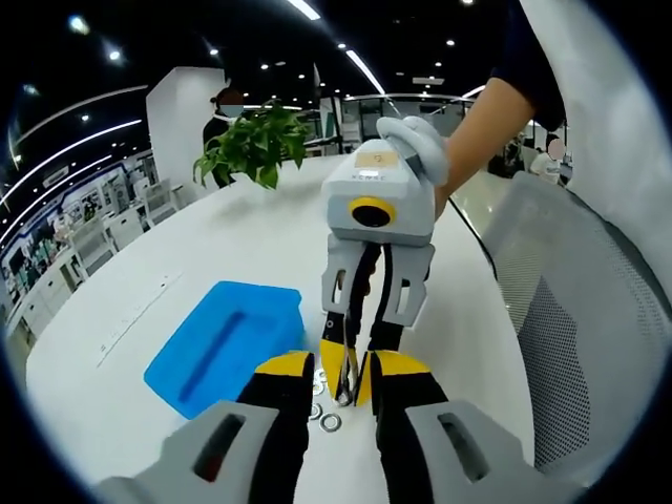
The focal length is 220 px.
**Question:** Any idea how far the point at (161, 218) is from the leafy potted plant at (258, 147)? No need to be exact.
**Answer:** 240 cm

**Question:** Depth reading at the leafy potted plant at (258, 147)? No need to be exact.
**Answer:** 55 cm

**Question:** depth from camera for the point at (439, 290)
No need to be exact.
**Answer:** 28 cm

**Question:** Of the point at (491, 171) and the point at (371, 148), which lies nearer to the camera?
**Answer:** The point at (371, 148)

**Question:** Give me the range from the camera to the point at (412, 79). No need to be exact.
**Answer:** 399 cm

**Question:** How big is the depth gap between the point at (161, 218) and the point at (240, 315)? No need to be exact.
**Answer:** 173 cm

